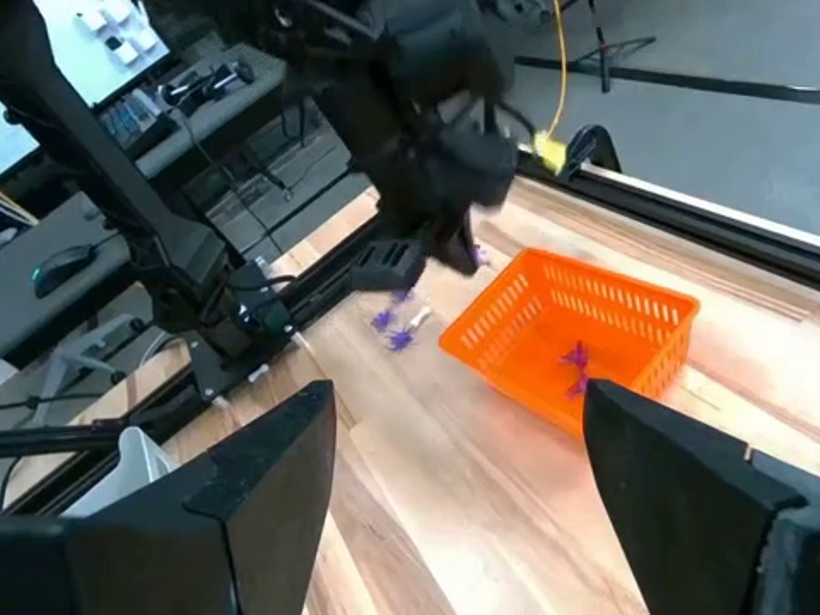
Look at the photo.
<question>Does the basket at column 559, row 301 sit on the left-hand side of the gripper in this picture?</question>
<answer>No</answer>
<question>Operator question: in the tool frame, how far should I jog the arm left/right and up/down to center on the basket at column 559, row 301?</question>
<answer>Right: 0.107 metres; down: 0.100 metres</answer>
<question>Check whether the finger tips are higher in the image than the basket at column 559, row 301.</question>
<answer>No</answer>
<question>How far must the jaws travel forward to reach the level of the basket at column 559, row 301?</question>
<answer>Around 0.331 metres</answer>
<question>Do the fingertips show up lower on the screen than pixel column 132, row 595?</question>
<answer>No</answer>
